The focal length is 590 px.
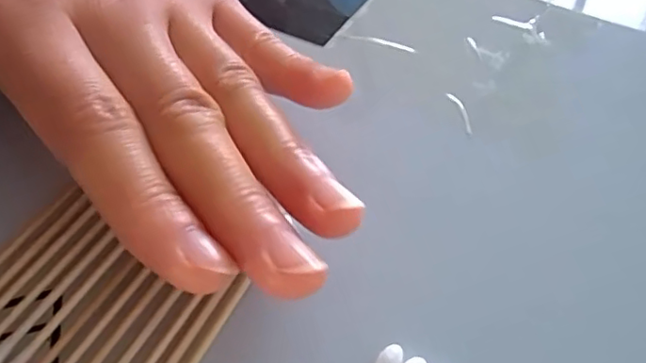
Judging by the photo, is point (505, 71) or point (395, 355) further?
point (505, 71)

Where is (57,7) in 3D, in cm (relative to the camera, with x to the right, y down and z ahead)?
(-6.4, -4.2, 14.3)

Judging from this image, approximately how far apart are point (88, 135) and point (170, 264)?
34 mm

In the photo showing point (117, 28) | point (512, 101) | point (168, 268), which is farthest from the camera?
point (512, 101)

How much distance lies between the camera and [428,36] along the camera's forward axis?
192mm

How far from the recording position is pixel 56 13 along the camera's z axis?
0.465ft

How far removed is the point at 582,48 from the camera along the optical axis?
18.1cm

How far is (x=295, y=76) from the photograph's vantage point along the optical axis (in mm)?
150

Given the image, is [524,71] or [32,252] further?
[524,71]

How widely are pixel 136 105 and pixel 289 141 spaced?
1.39 inches

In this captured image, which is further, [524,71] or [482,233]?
[524,71]

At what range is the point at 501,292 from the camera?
0.15 meters

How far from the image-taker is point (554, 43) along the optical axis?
0.602 feet

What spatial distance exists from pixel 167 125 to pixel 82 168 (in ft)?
0.06

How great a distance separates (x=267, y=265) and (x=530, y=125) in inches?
3.59

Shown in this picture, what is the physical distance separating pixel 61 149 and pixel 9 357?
4.8 cm

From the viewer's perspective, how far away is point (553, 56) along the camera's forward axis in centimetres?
18.1

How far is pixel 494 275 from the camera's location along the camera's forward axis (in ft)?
0.50

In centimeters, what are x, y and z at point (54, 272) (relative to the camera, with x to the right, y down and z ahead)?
(-6.5, 2.2, 14.6)

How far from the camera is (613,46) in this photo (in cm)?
18.0

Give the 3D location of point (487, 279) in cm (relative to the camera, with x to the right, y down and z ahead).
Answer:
(4.2, 2.5, 15.2)

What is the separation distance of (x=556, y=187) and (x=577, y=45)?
2.10 inches

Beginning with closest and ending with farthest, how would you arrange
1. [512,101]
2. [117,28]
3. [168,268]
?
[168,268] → [117,28] → [512,101]
